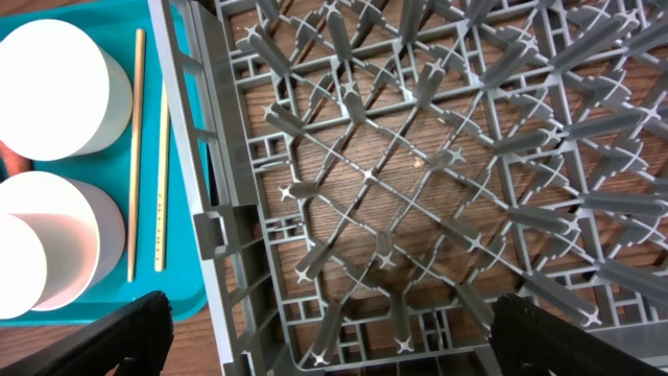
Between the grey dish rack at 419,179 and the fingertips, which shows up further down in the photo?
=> In the photo, the fingertips appear further down.
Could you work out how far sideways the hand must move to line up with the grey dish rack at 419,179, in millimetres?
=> I'd say 73 mm right.
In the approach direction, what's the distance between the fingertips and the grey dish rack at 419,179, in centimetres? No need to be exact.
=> 19 cm more.
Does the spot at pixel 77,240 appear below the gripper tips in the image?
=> No.
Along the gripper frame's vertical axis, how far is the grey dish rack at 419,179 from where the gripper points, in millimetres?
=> It's 41 mm down in the gripper's frame.
